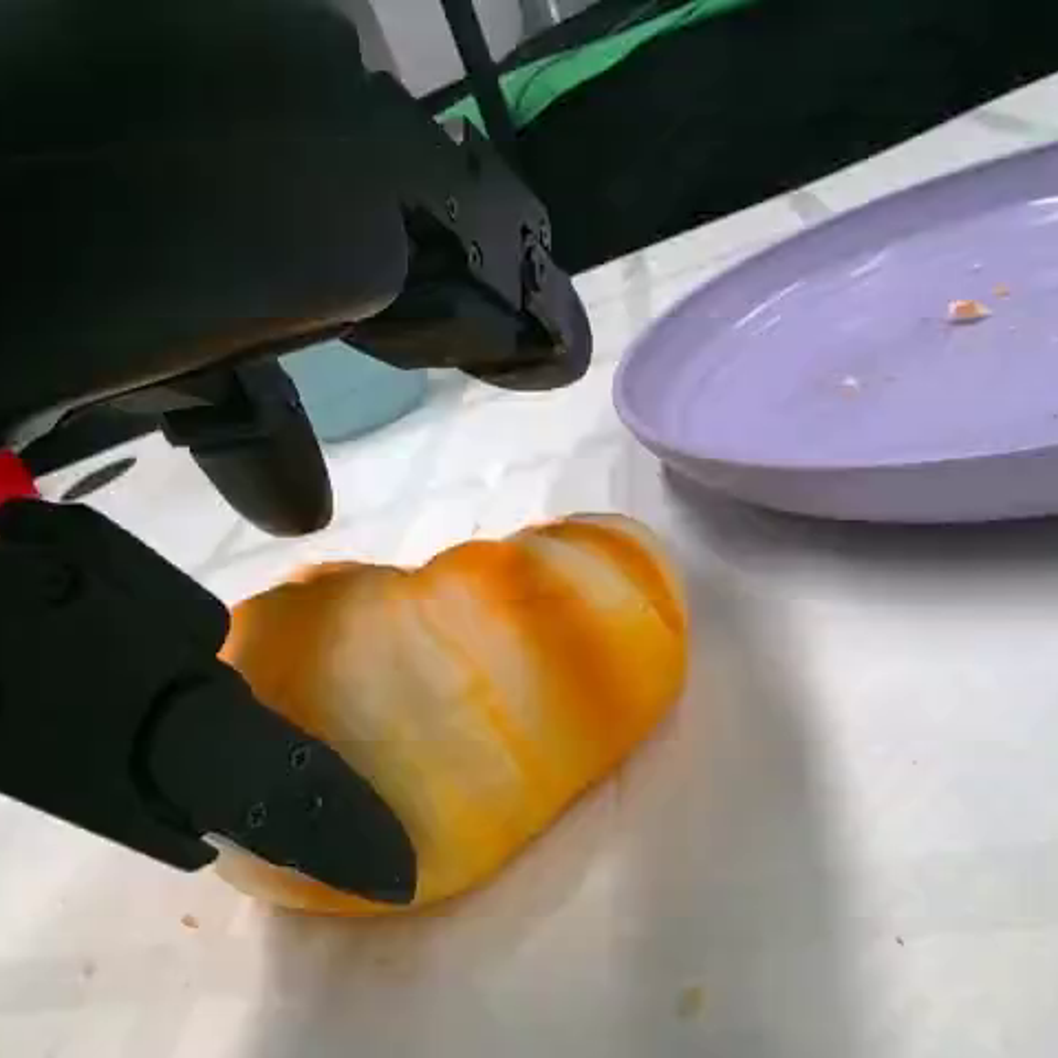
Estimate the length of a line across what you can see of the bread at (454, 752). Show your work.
Actual span ≈ 5.4 cm
Endpoints: (419, 565), (480, 885)
Span in the image = √((480 - 419)² + (885 - 565)²) = 326 px
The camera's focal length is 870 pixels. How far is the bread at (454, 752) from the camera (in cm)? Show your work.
Depth = focal length × actual span / span in the image = 870 × 5.4 / 326 = 14.4 cm
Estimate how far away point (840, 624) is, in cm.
16.5
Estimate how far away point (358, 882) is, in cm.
12.0
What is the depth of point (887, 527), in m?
0.184
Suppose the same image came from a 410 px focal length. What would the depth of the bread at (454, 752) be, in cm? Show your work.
Depth = focal length × actual span / span in the image = 410 × 5.4 / 326 = 6.8 cm
